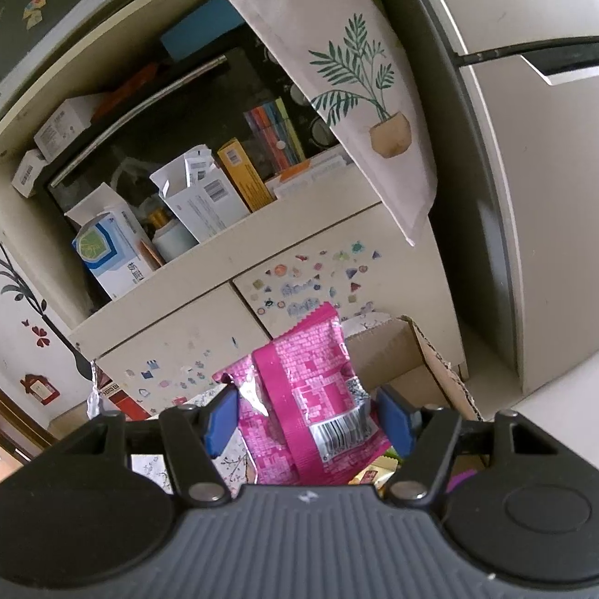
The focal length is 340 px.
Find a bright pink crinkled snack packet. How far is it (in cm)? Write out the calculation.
Position in the image: (307, 425)
Endpoints: (242, 433), (359, 383)
Size in pixels = sqrt((359 - 242)^2 + (433 - 383)^2) = 127 px
Actual size ≈ 5.1 cm
Depth = focal length * actual size / size in pixels = 340 * 5.1 / 127 = 13.7 cm
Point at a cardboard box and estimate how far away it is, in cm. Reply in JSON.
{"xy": [72, 117], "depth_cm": 35.2}
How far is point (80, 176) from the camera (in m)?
0.398
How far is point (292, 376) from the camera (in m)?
0.135
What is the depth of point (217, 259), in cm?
41.3
